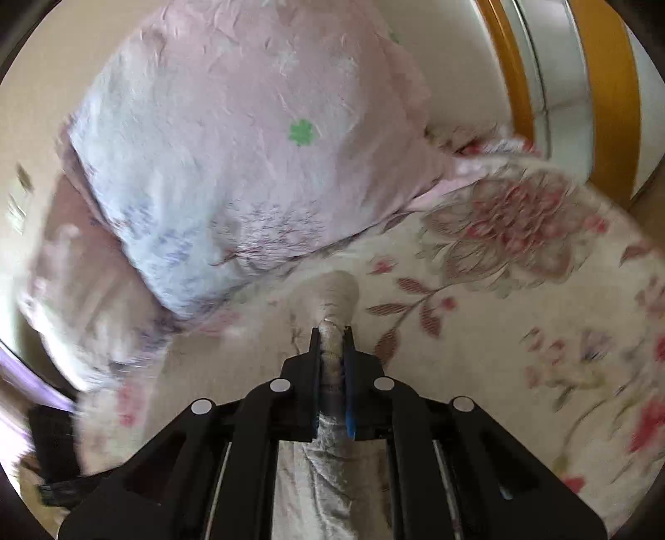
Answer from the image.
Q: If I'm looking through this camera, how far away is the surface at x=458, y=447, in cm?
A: 5.4 centimeters
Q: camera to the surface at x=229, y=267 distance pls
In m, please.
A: 0.287 meters
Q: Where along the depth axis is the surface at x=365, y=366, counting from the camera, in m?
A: 0.092 meters
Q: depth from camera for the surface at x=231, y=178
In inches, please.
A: 8.5 inches
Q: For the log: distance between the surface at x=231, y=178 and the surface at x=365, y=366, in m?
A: 0.205 meters
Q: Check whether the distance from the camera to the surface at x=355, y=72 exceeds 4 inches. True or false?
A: True
